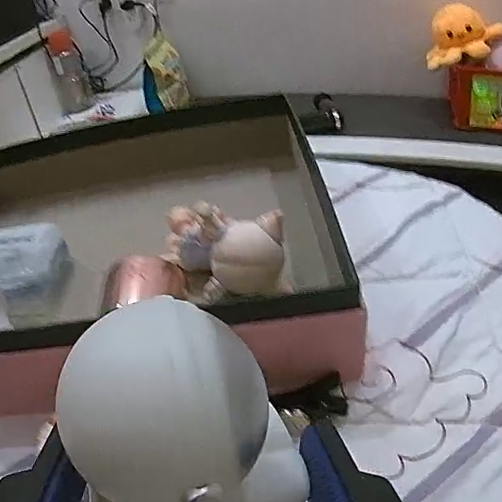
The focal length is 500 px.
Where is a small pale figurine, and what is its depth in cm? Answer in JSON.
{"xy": [185, 454], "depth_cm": 8.5}
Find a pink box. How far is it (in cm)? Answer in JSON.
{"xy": [108, 186], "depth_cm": 41.2}
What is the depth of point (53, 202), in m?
0.417
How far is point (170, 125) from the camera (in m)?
0.384
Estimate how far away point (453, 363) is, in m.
0.221
